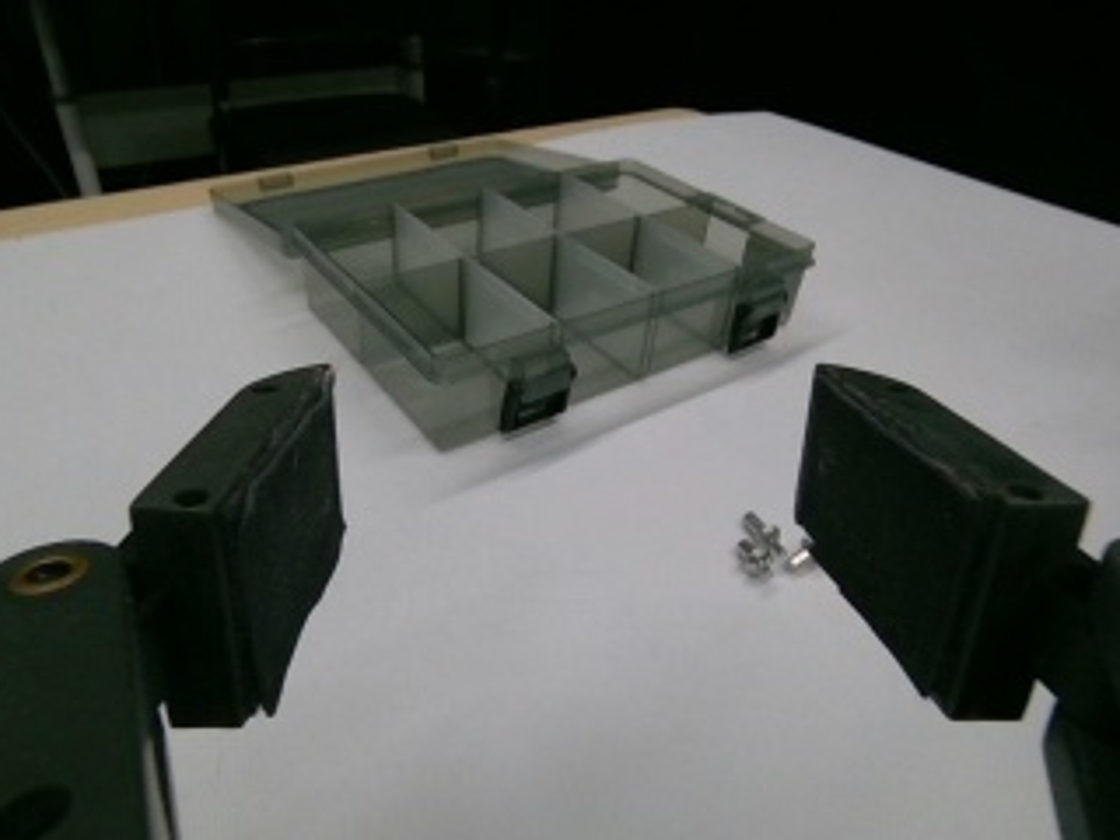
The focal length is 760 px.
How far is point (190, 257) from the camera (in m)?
0.390
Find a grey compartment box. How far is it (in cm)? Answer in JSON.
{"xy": [526, 271], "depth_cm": 33.5}
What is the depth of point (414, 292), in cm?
30.7
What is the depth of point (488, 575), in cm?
23.0
